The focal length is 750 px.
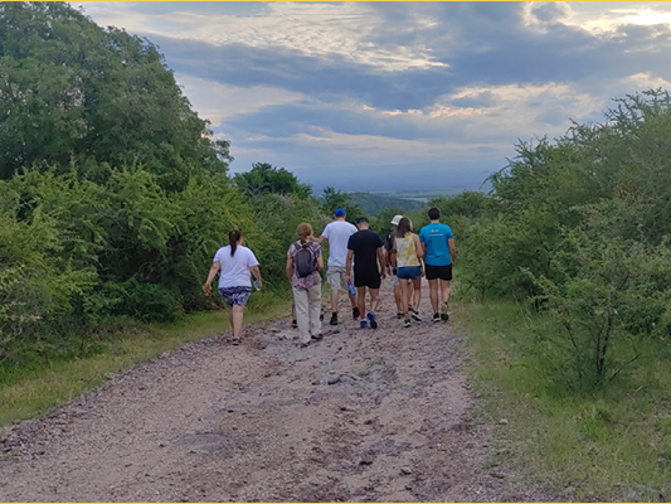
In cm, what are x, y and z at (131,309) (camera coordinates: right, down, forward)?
(-355, 100, 1348)

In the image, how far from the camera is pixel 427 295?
17.2 meters

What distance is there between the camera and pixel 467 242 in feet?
55.2

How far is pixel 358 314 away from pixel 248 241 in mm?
4438

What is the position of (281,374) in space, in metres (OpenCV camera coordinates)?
(-0.67, 1.53, 9.45)

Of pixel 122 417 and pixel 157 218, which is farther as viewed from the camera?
pixel 157 218

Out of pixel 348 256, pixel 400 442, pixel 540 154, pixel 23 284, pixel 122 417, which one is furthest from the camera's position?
pixel 540 154

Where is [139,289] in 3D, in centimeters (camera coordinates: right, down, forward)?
(-340, 65, 1343)

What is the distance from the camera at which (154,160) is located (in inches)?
715

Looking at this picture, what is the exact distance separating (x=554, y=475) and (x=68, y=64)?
17.6m

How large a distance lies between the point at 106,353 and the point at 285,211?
11.6 meters

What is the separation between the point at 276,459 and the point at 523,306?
21.9 feet

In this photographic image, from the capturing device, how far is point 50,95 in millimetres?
18156

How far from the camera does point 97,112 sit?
18.4m

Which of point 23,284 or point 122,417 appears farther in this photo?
point 23,284

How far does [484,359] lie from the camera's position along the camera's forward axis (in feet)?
28.8

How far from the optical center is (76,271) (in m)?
11.2

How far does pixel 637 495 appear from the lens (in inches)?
187

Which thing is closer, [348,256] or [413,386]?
[413,386]

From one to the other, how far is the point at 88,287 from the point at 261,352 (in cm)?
287

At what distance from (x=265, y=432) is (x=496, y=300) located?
7.83 metres

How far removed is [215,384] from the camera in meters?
8.95

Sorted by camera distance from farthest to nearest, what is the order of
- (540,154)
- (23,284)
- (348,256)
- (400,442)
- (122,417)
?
(540,154)
(348,256)
(23,284)
(122,417)
(400,442)
